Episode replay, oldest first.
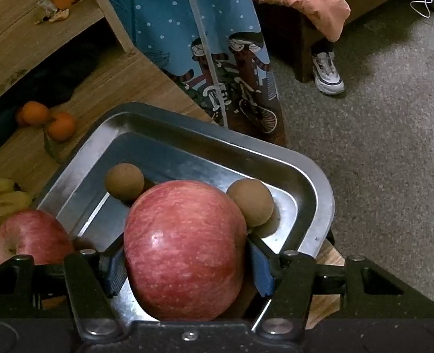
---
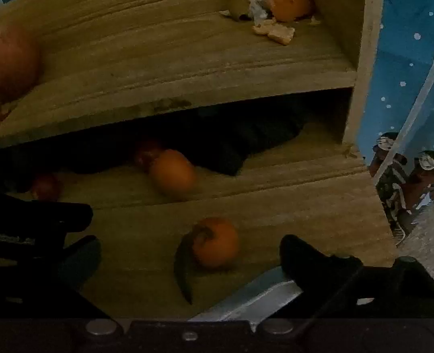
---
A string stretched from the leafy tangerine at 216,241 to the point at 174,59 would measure 0.122 m.
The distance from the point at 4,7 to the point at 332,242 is 0.323 m.
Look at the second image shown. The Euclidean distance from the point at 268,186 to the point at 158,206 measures 0.077 m.
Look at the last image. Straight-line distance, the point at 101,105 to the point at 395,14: 0.253 m.
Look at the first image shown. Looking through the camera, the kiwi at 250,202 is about 0.166 m away.
